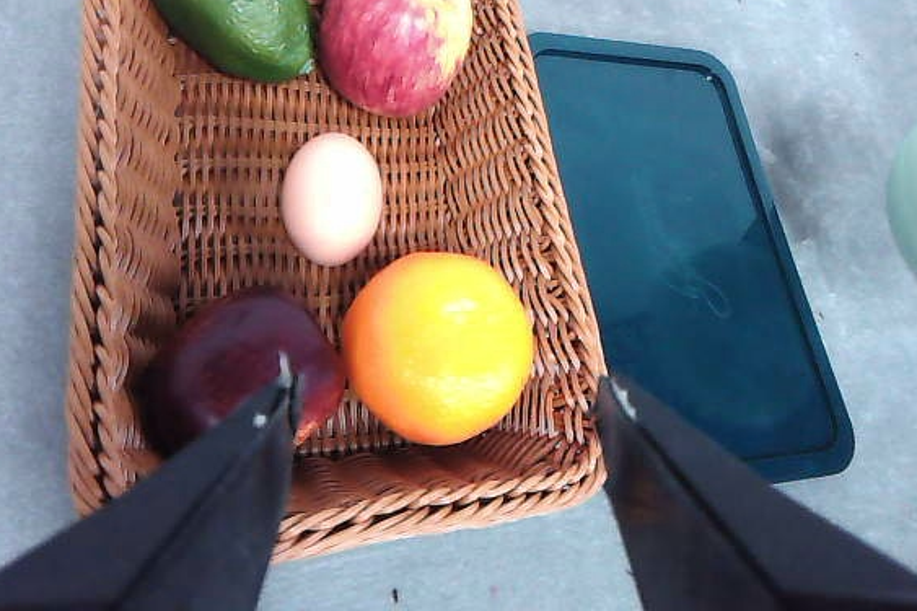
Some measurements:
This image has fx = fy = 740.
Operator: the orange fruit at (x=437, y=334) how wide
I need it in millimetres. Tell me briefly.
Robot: Width-wise, the orange fruit at (x=437, y=334) comes in at 74 millimetres.
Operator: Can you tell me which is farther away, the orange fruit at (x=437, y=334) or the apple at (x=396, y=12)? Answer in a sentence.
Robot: In this photo, of the orange fruit at (x=437, y=334) and the apple at (x=396, y=12), the more distant one is the apple.
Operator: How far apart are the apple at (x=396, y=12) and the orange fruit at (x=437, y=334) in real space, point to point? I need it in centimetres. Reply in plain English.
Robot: Straight-line distance, the apple at (x=396, y=12) to the orange fruit at (x=437, y=334): 14.2 centimetres.
